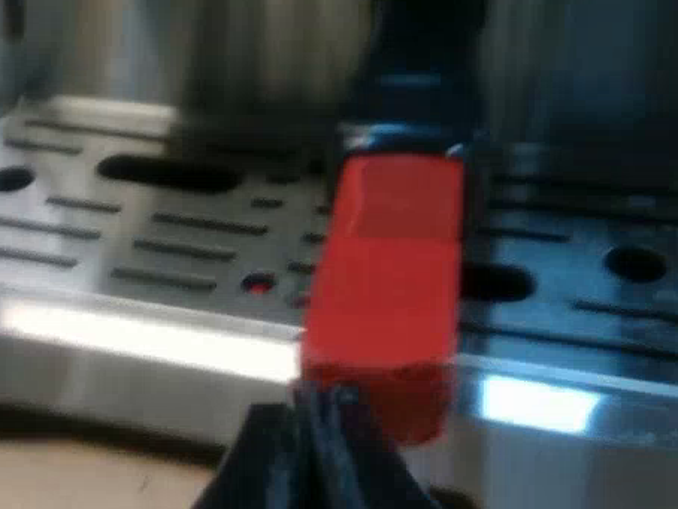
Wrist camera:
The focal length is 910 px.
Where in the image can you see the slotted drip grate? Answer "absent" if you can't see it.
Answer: x=35, y=223
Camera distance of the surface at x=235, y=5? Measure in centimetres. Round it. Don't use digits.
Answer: thirty-four centimetres
